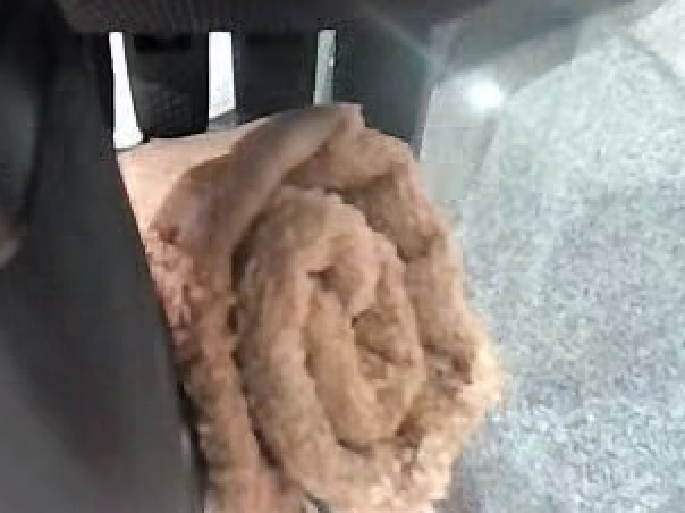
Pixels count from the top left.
From this vantage point, how far off is the point at column 85, row 241?
0.062 metres, roughly.
Report the depth value at the point at column 51, row 500.
It's roughly 0.072 metres from the lens.
Any idea how far the point at column 98, row 203 is from the point at column 652, row 255?
Best guess: 0.578 metres.
Would you say the point at column 98, row 203 lies more than 0.05 metres from where the camera is?
Yes.
How far is the point at column 51, row 39 from me, looking through this camera?
Around 0.058 metres.
I'm checking: the point at column 139, row 273 further than 0.04 metres from the camera?
Yes.
